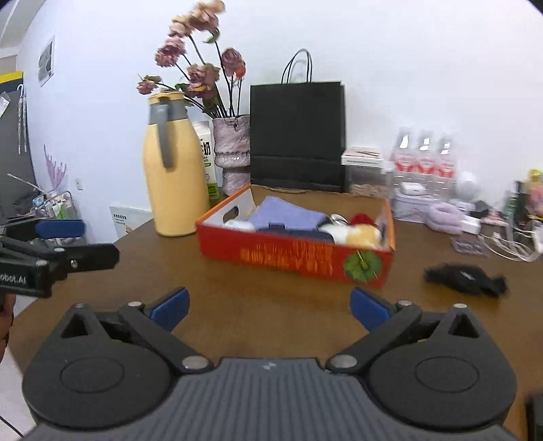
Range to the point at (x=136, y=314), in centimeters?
approximately 7.5 cm
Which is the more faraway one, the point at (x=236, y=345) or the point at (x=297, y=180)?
the point at (x=297, y=180)
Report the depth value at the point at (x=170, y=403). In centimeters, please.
approximately 3.9 cm
